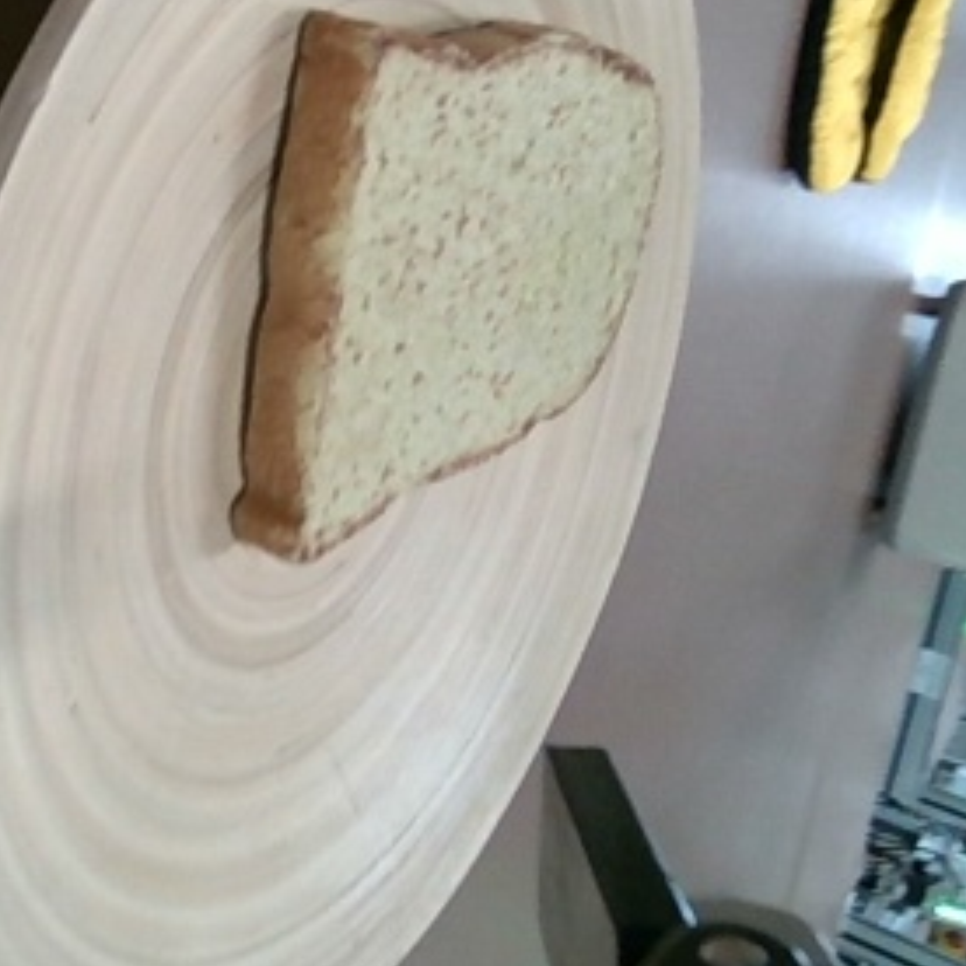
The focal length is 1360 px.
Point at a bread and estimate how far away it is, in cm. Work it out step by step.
Pixel: (463, 183)
Edges: (428, 480), (484, 24)
Apparent size = sqrt((484 - 428)**2 + (480 - 24)**2) = 459 px
Actual size ~ 11.1 cm
Distance from the camera = focal length * actual size / apparent size = 1360 * 11.1 / 459 = 32.9 cm
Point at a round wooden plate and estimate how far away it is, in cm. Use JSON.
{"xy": [197, 771], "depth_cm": 30.7}
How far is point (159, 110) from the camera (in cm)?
23.7
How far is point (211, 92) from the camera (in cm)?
25.4
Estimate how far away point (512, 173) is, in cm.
32.5
